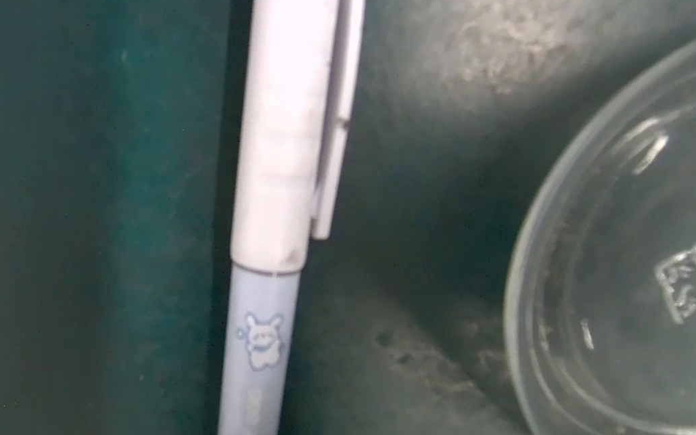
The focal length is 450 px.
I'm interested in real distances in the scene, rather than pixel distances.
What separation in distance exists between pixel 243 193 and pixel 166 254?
0.87 inches

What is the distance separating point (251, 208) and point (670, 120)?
7.0 cm

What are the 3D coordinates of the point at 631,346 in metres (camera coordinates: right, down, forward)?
(0.049, 0.022, 0.096)

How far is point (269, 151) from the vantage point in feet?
0.238

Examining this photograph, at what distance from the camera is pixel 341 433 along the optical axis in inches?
3.71

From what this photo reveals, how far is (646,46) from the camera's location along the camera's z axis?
9.1cm

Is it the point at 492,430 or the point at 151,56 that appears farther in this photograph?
the point at 492,430

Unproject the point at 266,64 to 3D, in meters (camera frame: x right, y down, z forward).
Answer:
(-0.013, -0.022, 0.071)

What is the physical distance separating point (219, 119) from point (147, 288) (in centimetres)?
3.4

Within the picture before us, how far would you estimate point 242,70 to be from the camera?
3.16 inches

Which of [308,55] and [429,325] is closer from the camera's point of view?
[308,55]

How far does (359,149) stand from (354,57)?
1.5 centimetres

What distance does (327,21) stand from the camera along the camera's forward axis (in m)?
0.072

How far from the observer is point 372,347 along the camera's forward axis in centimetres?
9.2

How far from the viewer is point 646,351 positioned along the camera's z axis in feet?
0.319

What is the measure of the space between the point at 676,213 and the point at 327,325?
2.43 inches

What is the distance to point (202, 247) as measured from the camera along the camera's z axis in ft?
0.274

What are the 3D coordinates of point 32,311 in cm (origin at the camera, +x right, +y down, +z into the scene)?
(-6.4, 1.8, 7.9)

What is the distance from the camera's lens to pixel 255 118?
0.072m

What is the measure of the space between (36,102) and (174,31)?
0.029 m

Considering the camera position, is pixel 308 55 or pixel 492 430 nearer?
pixel 308 55
